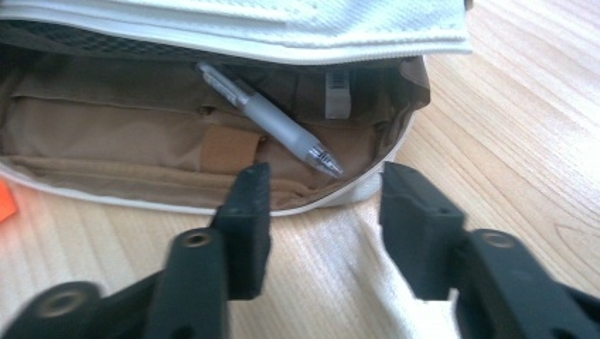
sensor-to-grey pen distance	13.5 cm.
the spot at pixel (109, 170) or the spot at pixel (368, 16) farther away	The spot at pixel (109, 170).
camera depth of the spot at pixel (432, 115)	15.5 cm.
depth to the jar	No jar in this image.
